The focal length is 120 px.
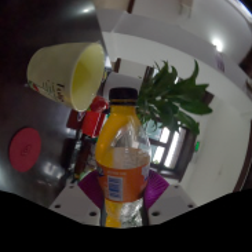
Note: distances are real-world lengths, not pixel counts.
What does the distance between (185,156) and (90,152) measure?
3.627 m

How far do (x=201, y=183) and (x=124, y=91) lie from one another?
141.90 inches

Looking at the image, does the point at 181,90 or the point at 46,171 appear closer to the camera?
the point at 46,171

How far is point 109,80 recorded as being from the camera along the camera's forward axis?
517 millimetres

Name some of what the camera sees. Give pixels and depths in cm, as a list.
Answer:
- orange-capped bottle (124, 158): 9.3 cm
- yellow cup (68, 75): 10.5 cm

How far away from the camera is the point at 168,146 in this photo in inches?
145.24

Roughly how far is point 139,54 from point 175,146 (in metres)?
3.288

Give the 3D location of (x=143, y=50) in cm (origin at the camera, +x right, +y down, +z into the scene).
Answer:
(19.7, -79.6, 108.2)

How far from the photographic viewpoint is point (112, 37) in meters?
0.994

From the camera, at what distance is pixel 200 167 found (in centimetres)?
291.4

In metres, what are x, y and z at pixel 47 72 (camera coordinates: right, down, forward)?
(-0.091, -0.061, 0.107)

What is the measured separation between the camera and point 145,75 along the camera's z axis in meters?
3.219

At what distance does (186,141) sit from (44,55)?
414.1 cm

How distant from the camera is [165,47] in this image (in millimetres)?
922

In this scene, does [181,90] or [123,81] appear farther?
[123,81]

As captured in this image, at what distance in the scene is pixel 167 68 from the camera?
0.506 meters

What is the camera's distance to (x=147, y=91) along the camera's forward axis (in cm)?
51.4

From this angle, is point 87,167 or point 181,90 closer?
point 181,90
